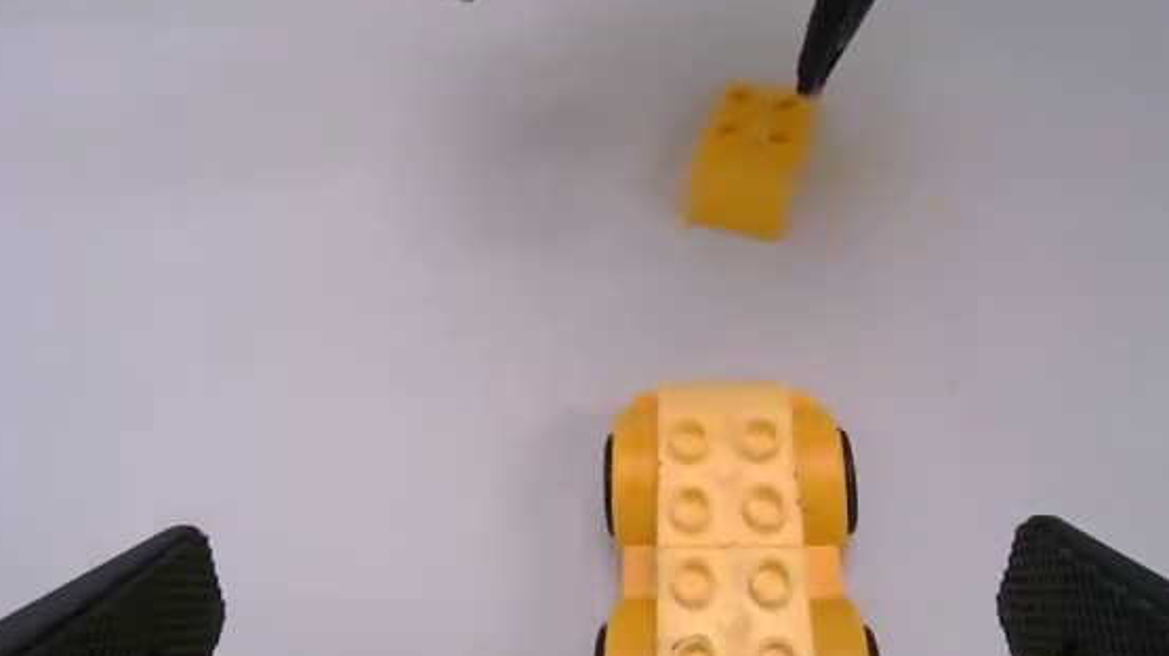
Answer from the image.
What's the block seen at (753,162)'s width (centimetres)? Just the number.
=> 3.3
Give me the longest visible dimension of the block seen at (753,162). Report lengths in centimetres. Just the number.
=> 5.1
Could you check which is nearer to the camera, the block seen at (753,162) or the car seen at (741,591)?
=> car
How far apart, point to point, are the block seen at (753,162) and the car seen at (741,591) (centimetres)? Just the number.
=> 13.6
